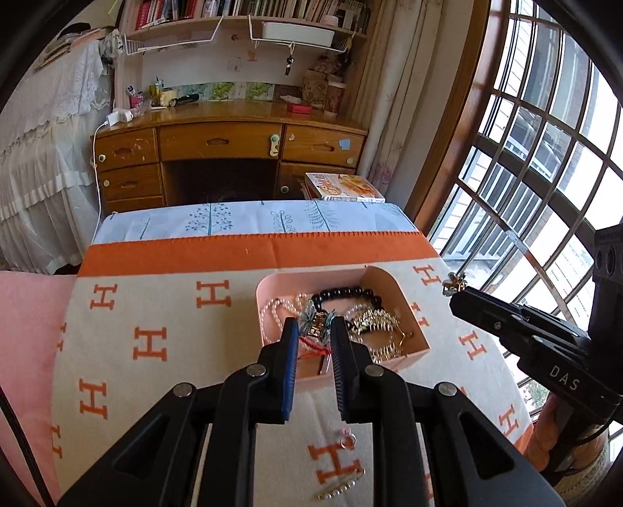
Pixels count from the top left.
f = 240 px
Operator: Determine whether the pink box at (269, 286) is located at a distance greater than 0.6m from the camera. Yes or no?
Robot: no
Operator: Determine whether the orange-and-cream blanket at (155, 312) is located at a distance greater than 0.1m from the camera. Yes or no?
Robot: yes
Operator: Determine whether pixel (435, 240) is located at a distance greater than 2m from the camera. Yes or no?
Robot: no
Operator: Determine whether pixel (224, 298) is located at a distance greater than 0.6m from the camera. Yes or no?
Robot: no
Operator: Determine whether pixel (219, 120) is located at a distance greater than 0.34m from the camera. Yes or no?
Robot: yes
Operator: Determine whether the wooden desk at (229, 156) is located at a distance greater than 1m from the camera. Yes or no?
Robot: no
